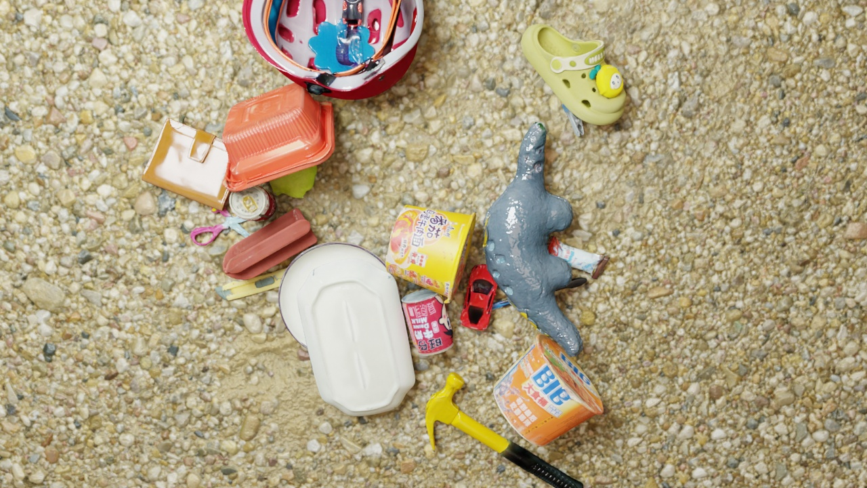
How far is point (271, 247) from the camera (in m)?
0.92
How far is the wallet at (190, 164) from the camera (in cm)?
96.9
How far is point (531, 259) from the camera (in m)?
0.90
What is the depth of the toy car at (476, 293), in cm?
99.7
